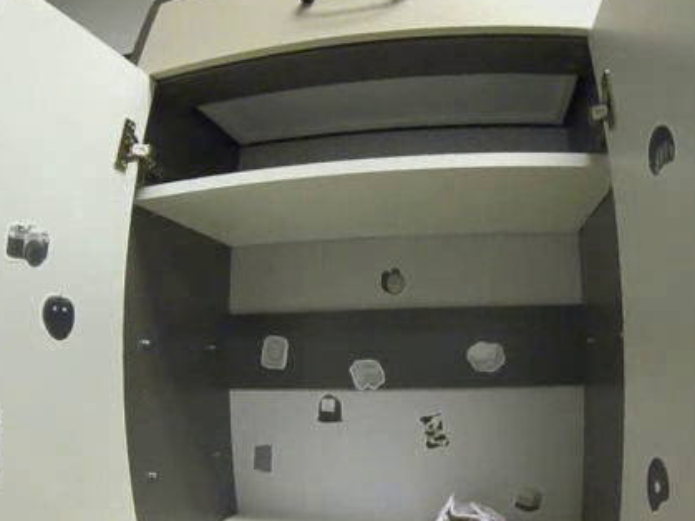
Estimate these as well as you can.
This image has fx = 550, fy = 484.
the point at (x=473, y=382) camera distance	66.4 centimeters
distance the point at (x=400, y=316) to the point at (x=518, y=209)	23.1 centimeters
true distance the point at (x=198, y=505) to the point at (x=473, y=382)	40.8 centimeters
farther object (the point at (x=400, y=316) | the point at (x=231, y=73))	The point at (x=400, y=316)
